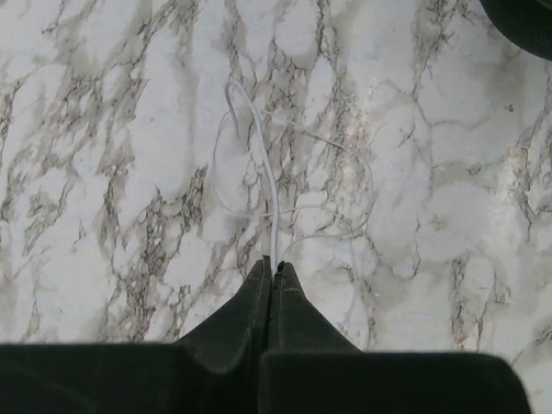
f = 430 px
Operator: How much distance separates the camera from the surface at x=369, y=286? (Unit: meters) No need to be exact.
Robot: 0.40 m
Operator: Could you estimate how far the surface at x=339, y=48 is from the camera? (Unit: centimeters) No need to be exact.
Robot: 44 cm
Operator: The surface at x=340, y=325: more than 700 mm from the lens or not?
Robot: no
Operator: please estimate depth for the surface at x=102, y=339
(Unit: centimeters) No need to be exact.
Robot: 44 cm
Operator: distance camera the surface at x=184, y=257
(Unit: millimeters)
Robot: 434 mm
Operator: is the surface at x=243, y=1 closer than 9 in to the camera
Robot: no
